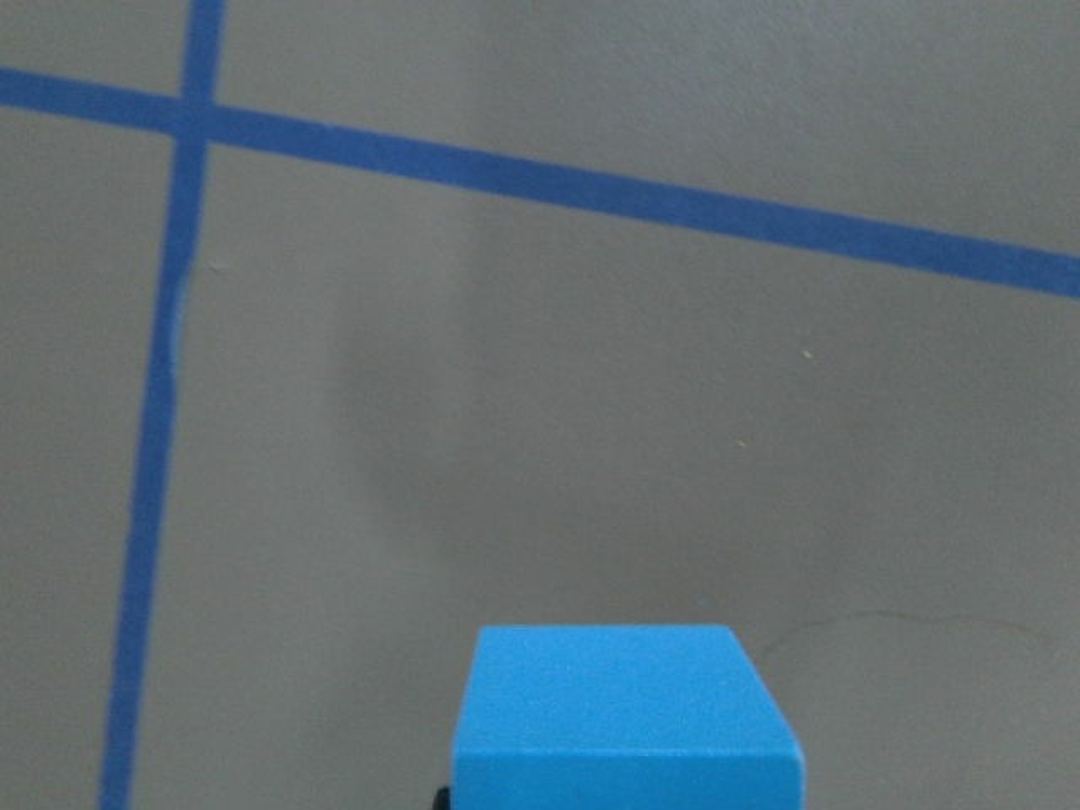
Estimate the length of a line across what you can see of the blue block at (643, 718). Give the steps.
Physical span ≈ 4.9 cm
Endpoints: (459, 718), (782, 718)
Span in pixels = 782 − 459 = 323 px
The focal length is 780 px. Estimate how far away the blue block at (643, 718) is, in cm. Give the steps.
Depth = focal length × physical span / span in pixels = 780 × 4.9 / 323 = 11.8 cm
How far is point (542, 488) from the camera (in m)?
0.23
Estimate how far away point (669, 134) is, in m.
0.21
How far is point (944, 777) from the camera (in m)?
0.22
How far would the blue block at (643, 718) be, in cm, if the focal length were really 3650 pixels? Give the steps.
Depth = focal length × physical span / span in pixels = 3650 × 4.9 / 323 = 55.4 cm
